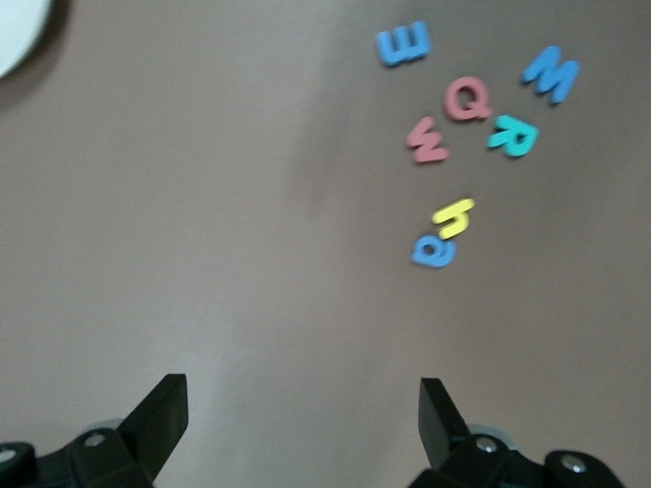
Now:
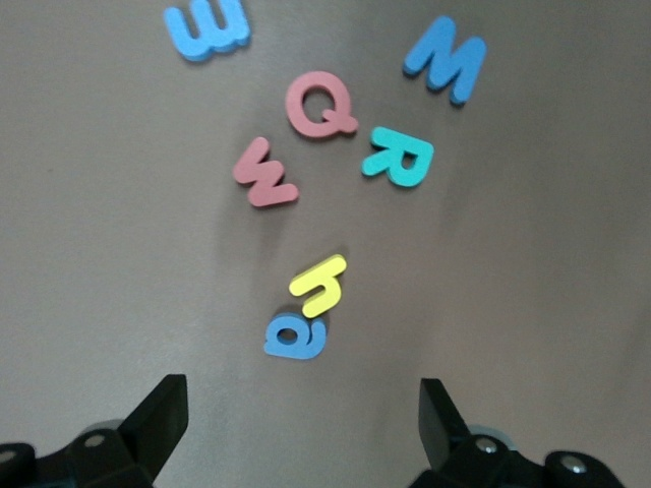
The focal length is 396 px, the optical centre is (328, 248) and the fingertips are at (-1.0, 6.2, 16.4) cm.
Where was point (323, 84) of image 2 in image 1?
[471, 85]
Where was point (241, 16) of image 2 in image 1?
[426, 38]
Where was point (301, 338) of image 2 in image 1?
[437, 252]
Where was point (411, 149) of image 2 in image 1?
[522, 131]
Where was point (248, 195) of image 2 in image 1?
[414, 154]
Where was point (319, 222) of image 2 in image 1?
[457, 176]
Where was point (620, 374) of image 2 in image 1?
out of view
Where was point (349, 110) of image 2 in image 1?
[486, 102]
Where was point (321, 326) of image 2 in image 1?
[452, 245]
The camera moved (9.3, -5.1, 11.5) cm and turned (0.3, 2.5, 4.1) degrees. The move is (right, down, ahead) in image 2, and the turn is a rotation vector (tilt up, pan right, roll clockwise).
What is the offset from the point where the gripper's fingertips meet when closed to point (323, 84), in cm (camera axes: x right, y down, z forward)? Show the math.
In image 1: (471, 85)
Lens distortion: small
Corrected for the turn = (471, 85) rotated by (-0.3, -2.5, -4.1) degrees = (440, 81)
Parallax in x = 440 - 323 = 117 px
Pixels from centre = 440 - 328 = 112 px
Depth = (focal length * move right - pixels from centre * move ahead) / parallax = (396 * 9.3 - 112 * 11.5) / 117 = (3682.8 - 1288) / 117 = 2394.8 / 117 = 20.5 cm
Right of the camera = (x - centre x) * depth / focal length = (323 - 328) * 20.5 / 396 = -0.3 cm
Down from the camera = (y - centre y) * depth / focal length = (84 - 248) * 20.5 / 396 = -8.5 cm
From the fingertips = (right, down, depth) - fingertips = (-0.3, -8.5, 20.5) - (-1.0, 6.2, 16.4) = (0.7, -14.7, 4.1) cm
Would the fingertips close on that exact spot? no
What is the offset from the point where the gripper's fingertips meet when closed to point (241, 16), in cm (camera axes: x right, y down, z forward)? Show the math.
In image 1: (426, 38)
Lens distortion: small
Corrected for the turn = (426, 38) rotated by (-0.3, -2.5, -4.1) degrees = (393, 37)
Parallax in x = 393 - 241 = 152 px
Pixels from centre = 393 - 328 = 65 px
Depth = (focal length * move right - pixels from centre * move ahead) / parallax = (396 * 9.3 - 65 * 11.5) / 152 = (3682.8 - 747.5) / 152 = 2935.3 / 152 = 19.3 cm
Right of the camera = (x - centre x) * depth / focal length = (241 - 328) * 19.3 / 396 = -4.2 cm
Down from the camera = (y - centre y) * depth / focal length = (16 - 248) * 19.3 / 396 = -11.3 cm
From the fingertips = (right, down, depth) - fingertips = (-4.2, -11.3, 19.3) - (-1.0, 6.2, 16.4) = (-3.2, -17.5, 2.9) cm
Would the fingertips close on that exact spot? no
